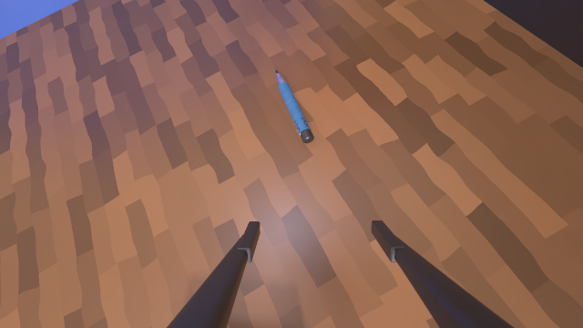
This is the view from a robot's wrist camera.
Say the depth of the marker near (294, 110). (Unit: mm) A rough figure will do. Leave out the unit.
239
Say the depth of the spot at (278, 34). (Unit: mm) A rough figure will do. Leave out the unit.
297
Say the depth of the spot at (89, 21). (Unit: mm) A rough figure will do. Leave out the unit.
360
Say the depth of the spot at (186, 298). (Unit: mm) A rough figure will do. Leave out the unit.
202
Say the depth of the spot at (1, 125). (Unit: mm) A rough figure will do. Leave out the unit.
307
Say the depth of the spot at (410, 196). (Unit: mm) A rough figure will do. Leave out the unit.
206
